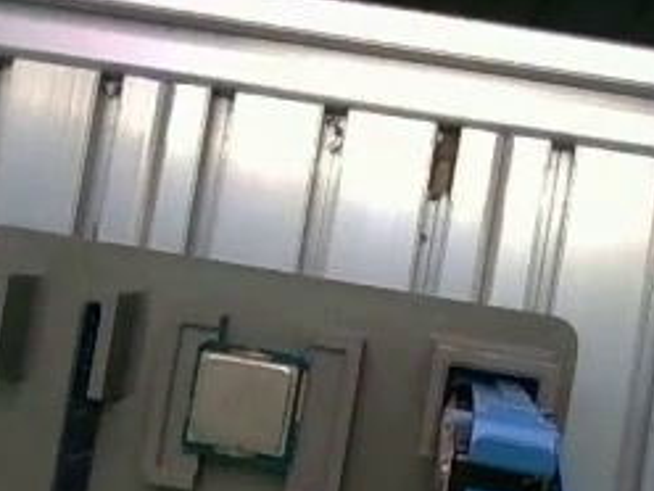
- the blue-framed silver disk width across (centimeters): 3.5
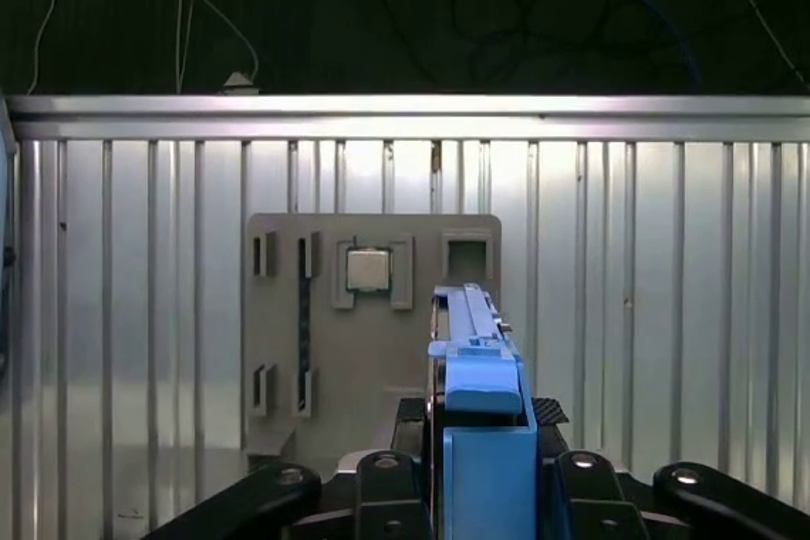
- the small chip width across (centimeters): 3.5
